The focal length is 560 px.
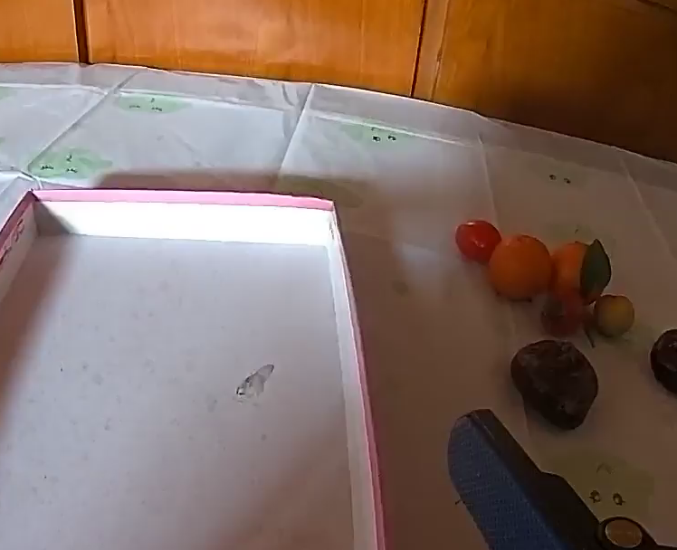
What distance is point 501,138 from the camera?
507 mm

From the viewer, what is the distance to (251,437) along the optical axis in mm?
228

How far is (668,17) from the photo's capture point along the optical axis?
47.0 centimetres

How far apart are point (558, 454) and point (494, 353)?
6.8cm

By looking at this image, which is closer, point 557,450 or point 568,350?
point 557,450

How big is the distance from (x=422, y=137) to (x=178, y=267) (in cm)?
26.9

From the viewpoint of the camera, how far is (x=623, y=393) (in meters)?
0.29

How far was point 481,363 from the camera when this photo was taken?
287 millimetres

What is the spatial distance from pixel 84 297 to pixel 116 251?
0.137ft

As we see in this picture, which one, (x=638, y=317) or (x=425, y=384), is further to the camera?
(x=638, y=317)

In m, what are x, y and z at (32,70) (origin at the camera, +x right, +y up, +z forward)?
(-0.327, 0.227, 0.511)

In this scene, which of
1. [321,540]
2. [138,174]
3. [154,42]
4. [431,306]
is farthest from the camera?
[154,42]

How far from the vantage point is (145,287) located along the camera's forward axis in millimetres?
284

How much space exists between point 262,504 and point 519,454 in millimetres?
140

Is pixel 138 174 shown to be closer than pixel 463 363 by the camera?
No

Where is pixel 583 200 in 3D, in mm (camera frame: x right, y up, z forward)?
(215, 60, 447)

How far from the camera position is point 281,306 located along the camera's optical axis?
0.950 ft

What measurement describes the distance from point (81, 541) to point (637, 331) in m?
0.34

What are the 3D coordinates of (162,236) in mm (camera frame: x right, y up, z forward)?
(-104, 23, 318)

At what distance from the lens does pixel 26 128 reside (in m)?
0.41

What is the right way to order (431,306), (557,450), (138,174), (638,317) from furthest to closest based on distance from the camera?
(138,174) → (638,317) → (431,306) → (557,450)

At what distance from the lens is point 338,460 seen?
22.7cm

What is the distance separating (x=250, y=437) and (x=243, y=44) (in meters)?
0.44
